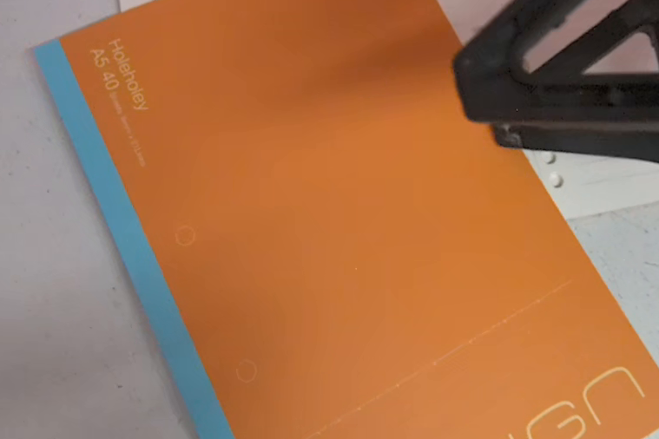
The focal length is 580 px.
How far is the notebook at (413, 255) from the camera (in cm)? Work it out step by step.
True span ≈ 15.1 cm
Endpoints: (167, 362), (548, 197)
Span in pixels = √((548 − 167)² + (362 − 197)²) = 415 px
Distance from the camera = focal length × true span ÷ span in pixels = 580 × 15.1 ÷ 415 = 21.1 cm
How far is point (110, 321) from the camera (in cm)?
19.2
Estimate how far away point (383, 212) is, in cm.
21.6
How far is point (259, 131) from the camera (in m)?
0.217
